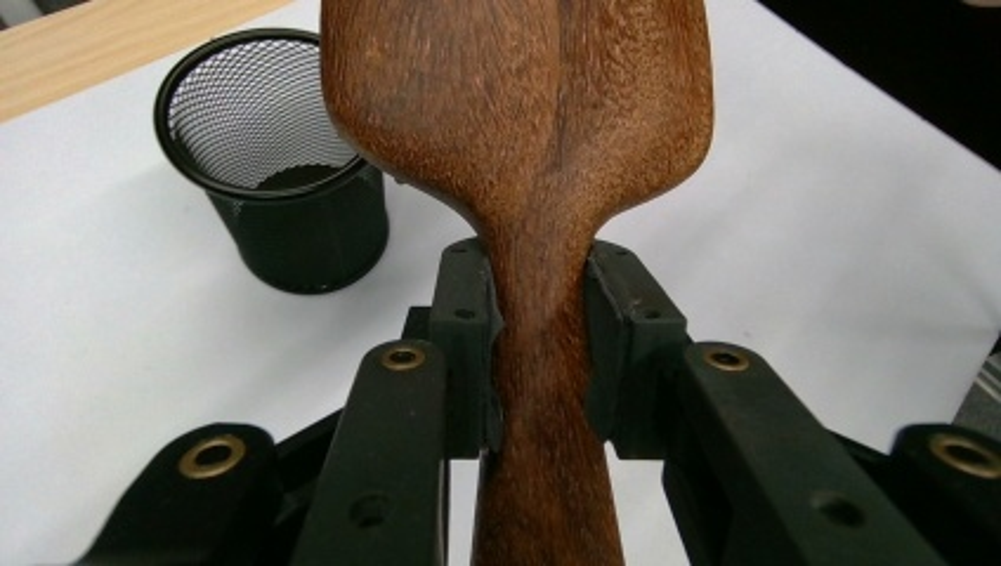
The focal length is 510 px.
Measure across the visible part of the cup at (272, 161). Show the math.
Real size ~ 12.3 cm
Opposite edges: (217, 42), (330, 288)
Size in the image = sqrt((330 - 217)**2 + (288 - 42)**2) = 271 px
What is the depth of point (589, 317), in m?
0.10
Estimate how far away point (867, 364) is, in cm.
31.2
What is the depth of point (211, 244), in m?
0.28
